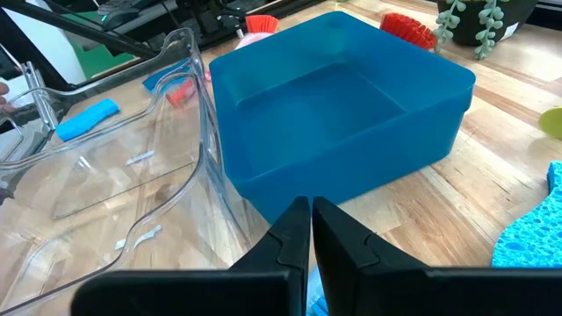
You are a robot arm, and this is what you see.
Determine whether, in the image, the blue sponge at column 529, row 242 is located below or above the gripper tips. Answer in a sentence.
The blue sponge at column 529, row 242 appears below the gripper tips in the image.

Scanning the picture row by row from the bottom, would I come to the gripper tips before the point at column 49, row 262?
No.

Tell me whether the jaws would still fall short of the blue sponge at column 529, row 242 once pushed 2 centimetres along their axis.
Yes.

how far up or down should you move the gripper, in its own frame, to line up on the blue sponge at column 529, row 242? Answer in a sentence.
The up/down move of the end effector in its own frame that lines it up with the blue sponge at column 529, row 242 is 4.8 centimetres down.

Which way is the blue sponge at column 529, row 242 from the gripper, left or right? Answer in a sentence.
With the gripper as reference, the blue sponge at column 529, row 242 sits to the right.

